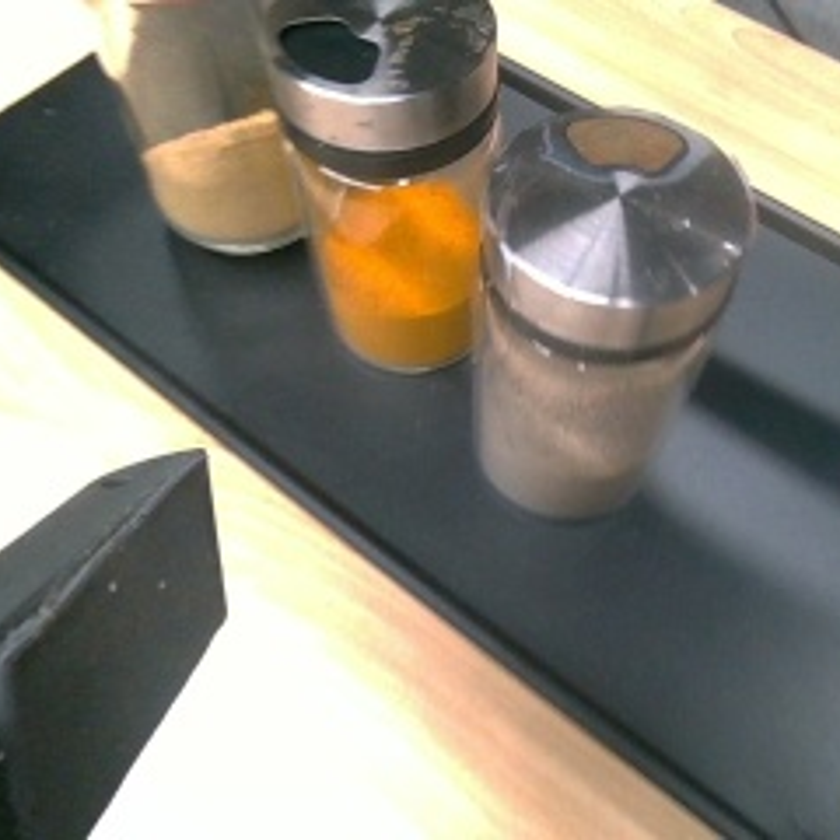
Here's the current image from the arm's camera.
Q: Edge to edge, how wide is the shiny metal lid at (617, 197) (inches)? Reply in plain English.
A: A gripper closing on the shiny metal lid at (617, 197) needs an opening of about 2.3 in.
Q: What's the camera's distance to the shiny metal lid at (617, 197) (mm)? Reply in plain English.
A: The range from the camera to the shiny metal lid at (617, 197) is 168 mm.
